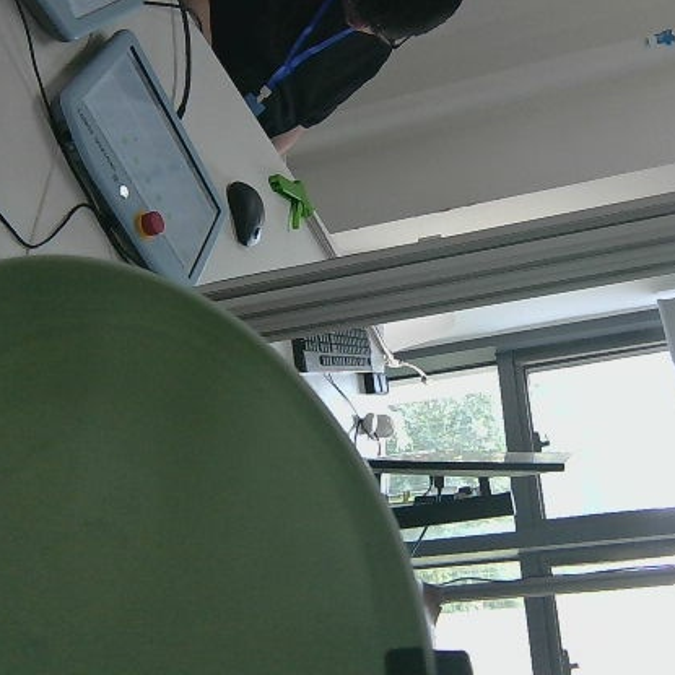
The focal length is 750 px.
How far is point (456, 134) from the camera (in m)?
2.600
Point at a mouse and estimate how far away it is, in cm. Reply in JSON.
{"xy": [246, 202], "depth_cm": 122.1}
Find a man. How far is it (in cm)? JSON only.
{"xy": [303, 4], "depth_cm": 147.0}
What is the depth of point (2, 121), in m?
0.753
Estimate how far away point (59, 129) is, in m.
0.824
